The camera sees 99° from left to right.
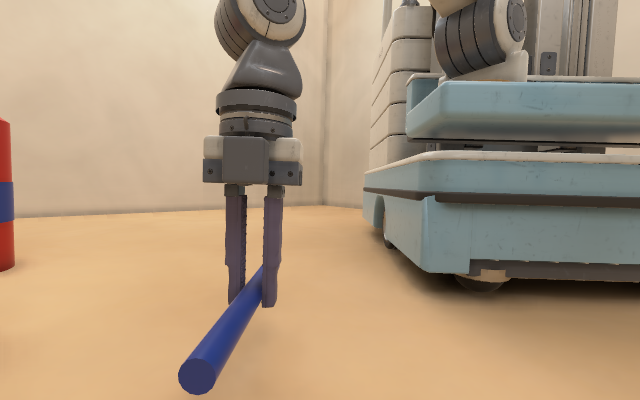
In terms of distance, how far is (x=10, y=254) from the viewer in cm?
49.5

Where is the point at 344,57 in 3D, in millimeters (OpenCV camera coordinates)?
(181, -1050, 2038)

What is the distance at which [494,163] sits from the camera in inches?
15.16

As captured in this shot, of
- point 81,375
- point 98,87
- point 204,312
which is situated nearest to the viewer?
point 81,375

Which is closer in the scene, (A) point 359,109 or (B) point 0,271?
(B) point 0,271

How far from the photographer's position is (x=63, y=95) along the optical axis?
45.41 inches

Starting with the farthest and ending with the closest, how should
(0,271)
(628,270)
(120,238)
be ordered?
(120,238) → (0,271) → (628,270)

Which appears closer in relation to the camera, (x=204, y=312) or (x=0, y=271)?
(x=204, y=312)

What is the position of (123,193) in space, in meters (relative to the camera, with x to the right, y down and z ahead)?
(-0.935, -0.031, 1.316)

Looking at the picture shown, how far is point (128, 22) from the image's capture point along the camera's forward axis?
4.232 feet

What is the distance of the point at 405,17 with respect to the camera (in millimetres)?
690

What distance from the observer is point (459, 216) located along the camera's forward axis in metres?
0.399

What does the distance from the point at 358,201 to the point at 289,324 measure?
1677 mm

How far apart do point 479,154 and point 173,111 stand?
150.1 cm

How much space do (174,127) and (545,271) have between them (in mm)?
1589

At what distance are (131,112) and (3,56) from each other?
420mm

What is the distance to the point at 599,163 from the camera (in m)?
0.383

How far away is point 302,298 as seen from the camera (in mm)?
402

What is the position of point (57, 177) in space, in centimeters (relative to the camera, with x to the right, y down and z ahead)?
(-109.7, -9.4, 115.6)

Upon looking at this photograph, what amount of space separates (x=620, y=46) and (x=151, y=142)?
2.031m

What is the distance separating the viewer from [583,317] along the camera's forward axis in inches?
14.42

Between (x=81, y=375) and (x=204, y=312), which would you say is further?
(x=204, y=312)

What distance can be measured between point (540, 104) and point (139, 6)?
5.546ft
